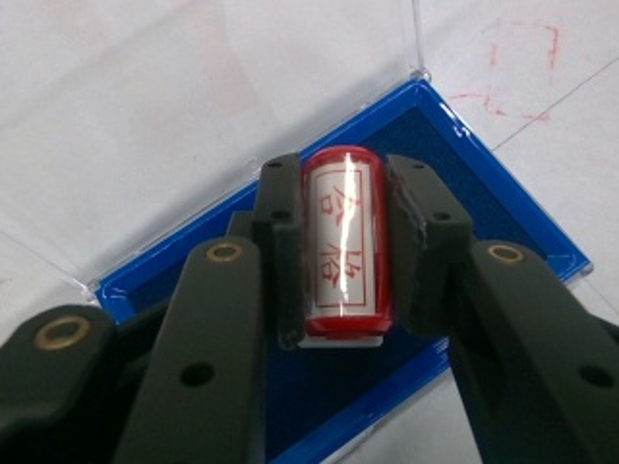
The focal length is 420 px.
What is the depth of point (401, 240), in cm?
9.6
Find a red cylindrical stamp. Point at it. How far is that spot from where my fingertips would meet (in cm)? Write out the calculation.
Where the fingertips would meet: pixel (332, 213), depth ~ 10.8 cm
Red cylindrical stamp: pixel (343, 173), depth ~ 10.6 cm
Forward = object depth - fingertip depth = 10.6 - 10.8 = -0.2 cm
Right of the fingertips ~ 0.3 cm
Down from the fingertips ~ -1.0 cm
Total distance = sqrt(forward**2 + right**2 + down**2) = sqrt((-0.2)**2 + 0.3**2 + (-1.0)**2) = 1.1 cm
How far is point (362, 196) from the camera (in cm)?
10.5
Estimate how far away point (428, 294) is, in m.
0.09
